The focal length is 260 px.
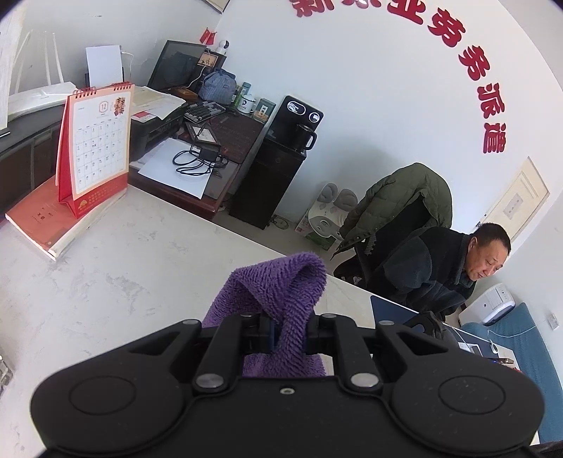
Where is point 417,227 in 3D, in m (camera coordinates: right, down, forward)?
(0.759, -0.087, 1.396)

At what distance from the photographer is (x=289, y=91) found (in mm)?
1676

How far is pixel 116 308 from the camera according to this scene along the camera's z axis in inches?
14.63

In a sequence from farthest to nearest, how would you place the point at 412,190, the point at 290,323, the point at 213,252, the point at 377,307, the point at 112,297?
1. the point at 412,190
2. the point at 377,307
3. the point at 213,252
4. the point at 112,297
5. the point at 290,323

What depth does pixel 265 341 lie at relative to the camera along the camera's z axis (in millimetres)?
101

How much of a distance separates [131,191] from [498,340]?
2.90m

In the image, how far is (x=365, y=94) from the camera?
1.65 m

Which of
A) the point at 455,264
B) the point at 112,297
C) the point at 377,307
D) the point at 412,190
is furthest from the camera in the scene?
the point at 412,190

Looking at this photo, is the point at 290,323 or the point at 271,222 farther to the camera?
the point at 271,222

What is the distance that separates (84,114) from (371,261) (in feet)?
4.48

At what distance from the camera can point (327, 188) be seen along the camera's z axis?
2.07 m

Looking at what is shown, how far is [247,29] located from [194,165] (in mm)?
1383

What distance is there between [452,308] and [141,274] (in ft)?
4.32

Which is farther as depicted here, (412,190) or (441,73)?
(441,73)

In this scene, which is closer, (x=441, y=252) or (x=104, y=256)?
(x=104, y=256)

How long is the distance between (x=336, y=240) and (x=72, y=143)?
1.96 metres

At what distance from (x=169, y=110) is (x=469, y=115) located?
2193 mm

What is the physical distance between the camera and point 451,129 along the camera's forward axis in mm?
1705

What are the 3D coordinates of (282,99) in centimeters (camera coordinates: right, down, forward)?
(-3.9, -103.5, 171.2)

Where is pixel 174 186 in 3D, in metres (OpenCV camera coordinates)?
(-0.326, -0.159, 0.695)

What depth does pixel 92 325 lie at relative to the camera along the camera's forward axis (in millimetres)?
324

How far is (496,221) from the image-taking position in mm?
2161

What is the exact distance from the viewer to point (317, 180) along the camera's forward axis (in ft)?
6.76
